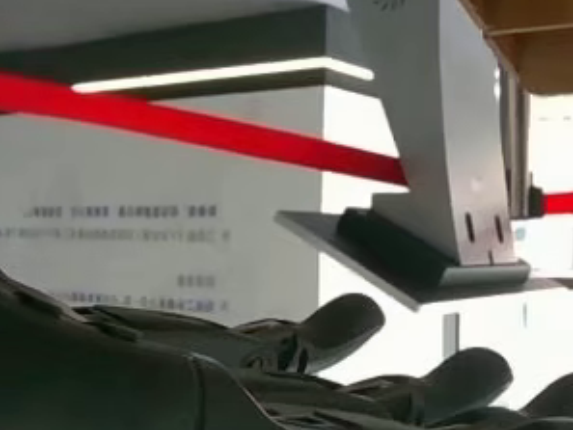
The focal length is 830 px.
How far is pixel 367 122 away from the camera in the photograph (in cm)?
344.9

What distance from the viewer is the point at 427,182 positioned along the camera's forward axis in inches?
53.25

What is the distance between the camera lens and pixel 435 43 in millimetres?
1332

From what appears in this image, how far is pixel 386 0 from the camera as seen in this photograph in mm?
1394

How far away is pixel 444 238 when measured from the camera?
132.9cm

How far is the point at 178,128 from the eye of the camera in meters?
1.070

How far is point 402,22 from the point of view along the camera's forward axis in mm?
1375

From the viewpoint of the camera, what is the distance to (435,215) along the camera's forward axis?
1.344 metres

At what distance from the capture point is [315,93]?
3.414 metres
